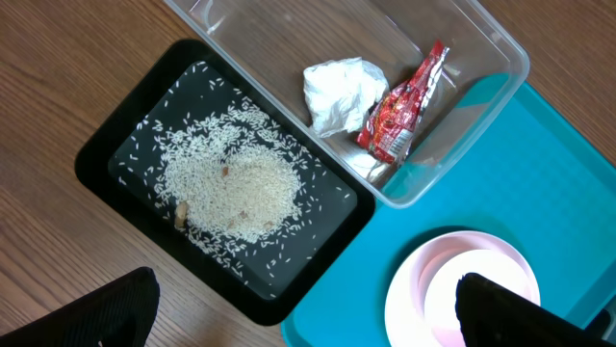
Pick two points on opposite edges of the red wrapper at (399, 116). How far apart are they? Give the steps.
Actual size ≈ 13.4 cm
Opposite edges: (376, 157), (441, 43)
Apparent size = sqrt((441 - 376)^2 + (157 - 43)^2) = 131 px
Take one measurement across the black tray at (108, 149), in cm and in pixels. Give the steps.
Actual size ≈ 27.6 cm
Opposite edges: (126, 98), (324, 269)
Apparent size = sqrt((324 - 126)^2 + (269 - 98)^2) = 262 px
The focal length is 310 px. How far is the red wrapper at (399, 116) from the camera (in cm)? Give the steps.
Distance from the camera = focal length * actual size / apparent size = 310 * 13.4 / 131 = 31.7 cm
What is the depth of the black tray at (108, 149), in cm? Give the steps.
Distance from the camera = focal length * actual size / apparent size = 310 * 27.6 / 262 = 32.7 cm
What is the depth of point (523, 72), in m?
0.27
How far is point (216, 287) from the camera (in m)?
0.35
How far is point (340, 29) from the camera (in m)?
0.36
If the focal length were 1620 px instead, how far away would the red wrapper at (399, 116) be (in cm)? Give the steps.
Distance from the camera = focal length * actual size / apparent size = 1620 * 13.4 / 131 = 165.7 cm
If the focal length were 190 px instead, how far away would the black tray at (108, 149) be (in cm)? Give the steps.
Distance from the camera = focal length * actual size / apparent size = 190 * 27.6 / 262 = 20.0 cm
